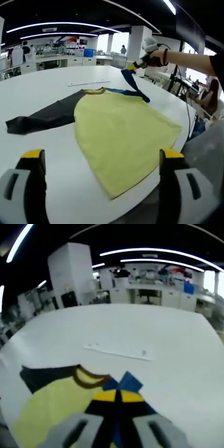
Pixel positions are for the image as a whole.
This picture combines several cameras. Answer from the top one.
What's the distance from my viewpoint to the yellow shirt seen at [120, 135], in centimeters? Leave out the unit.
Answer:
27.1
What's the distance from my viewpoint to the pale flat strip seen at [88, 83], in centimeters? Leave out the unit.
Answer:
57.5
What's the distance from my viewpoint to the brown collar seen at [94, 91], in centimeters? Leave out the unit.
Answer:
46.4
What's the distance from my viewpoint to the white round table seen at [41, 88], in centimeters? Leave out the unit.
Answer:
43.6
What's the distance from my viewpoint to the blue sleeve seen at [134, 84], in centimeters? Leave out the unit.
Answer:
45.1
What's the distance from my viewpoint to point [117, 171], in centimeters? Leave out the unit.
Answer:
18.1
